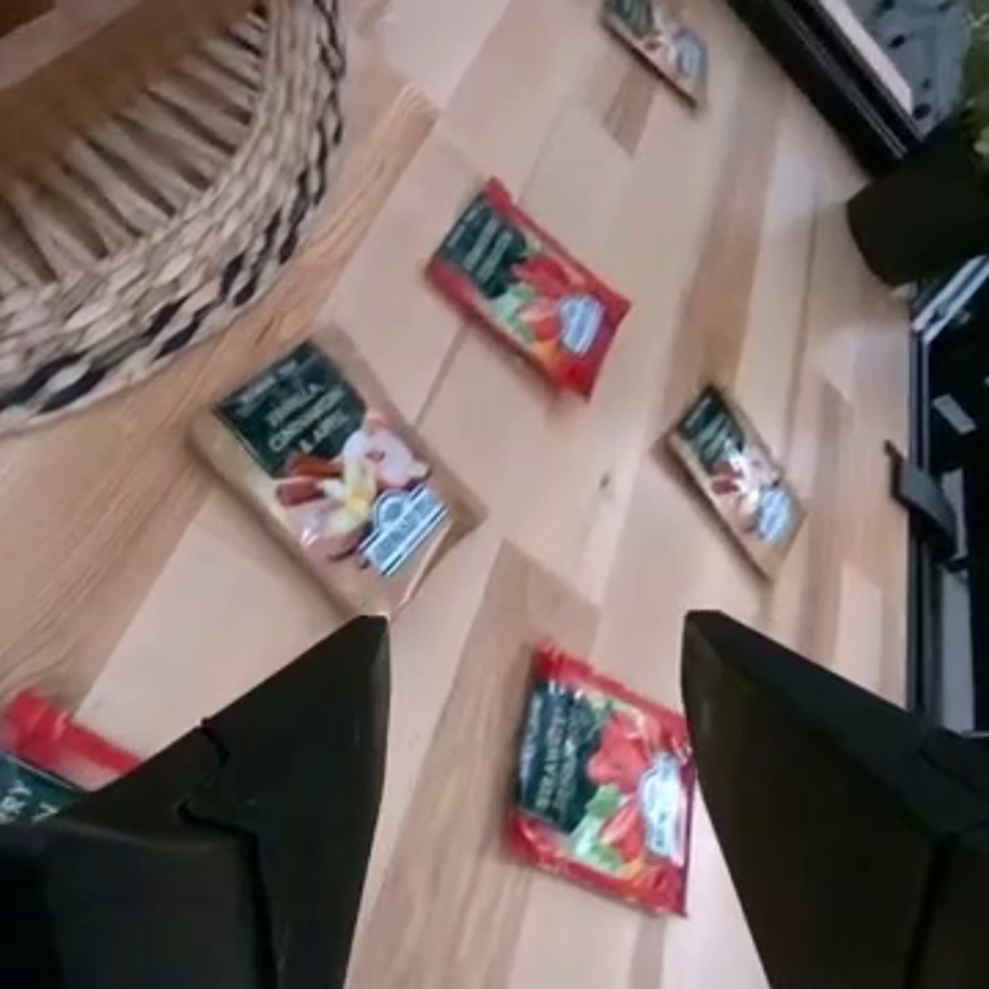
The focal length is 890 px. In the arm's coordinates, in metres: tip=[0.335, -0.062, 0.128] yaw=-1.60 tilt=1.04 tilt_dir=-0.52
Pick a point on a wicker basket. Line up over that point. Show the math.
Wicker basket: at (130, 248)
Going straight down, the gripper lands at: (145, 812)
Gap right in the image ≈ -0.036 m
Gap up in the image ≈ 0.137 m
Image right, in the arm's axes = (cos(yaw), sin(yaw)) = (cos(-1.60), sin(-1.60)) = (-0.029, -1.000)
Image up, in the arm's axes = (-sin(yaw), cos(yaw)) = (1.000, -0.029)
Move = gap right × image right + gap up × image up = -0.036 × (-0.029, -1.000) + 0.137 × (1.000, -0.029) = (0.138, 0.032) m
New position = tip + move = (0.335, -0.062) + (0.138, 0.032) = (0.473, -0.030) m
Distance to move = √(0.138² + 0.032²) = 0.142 m
Lined up before the move (within 0.02 m)? 0.142 ≥ 0.02, so no
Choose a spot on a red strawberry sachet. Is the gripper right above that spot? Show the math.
Red strawberry sachet: at (605, 756)
Going straight down, the gripper lands at: (145, 812)
Gap right in the image ≈ 0.139 m
Gap up in the image ≈ 0.032 m
Image right, in the arm's axes = (cos(yaw), sin(yaw)) = (cos(-1.60), sin(-1.60)) = (-0.029, -1.000)
Image up, in the arm's axes = (-sin(yaw), cos(yaw)) = (1.000, -0.029)
Move = gap right × image right + gap up × image up = 0.139 × (-0.029, -1.000) + 0.032 × (1.000, -0.029) = (0.028, -0.140) m
New position = tip + move = (0.335, -0.062) + (0.028, -0.140) = (0.363, -0.202) m
Distance to move = √(0.028² + (-0.140)²) = 0.143 m
Lined up (within 0.02 m)? 0.143 ≥ 0.02, so no
